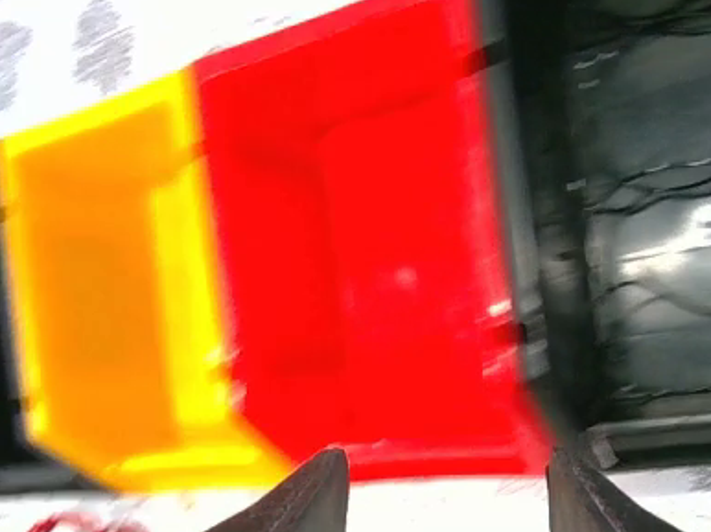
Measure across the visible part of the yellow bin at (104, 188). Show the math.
Physical span ≈ 17.9 cm
Edges: (74, 114), (168, 489)
Span in the image = √((168 - 74)² + (489 - 114)²) = 387 px
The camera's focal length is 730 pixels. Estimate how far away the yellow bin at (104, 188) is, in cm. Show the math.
Depth = focal length · physical span / span in the image = 730 · 17.9 / 387 = 33.8 cm
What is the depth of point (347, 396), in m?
0.34
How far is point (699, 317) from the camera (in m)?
0.28
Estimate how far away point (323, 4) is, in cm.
34.7
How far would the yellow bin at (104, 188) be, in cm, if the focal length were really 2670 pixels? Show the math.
Depth = focal length · physical span / span in the image = 2670 · 17.9 / 387 = 123.5 cm
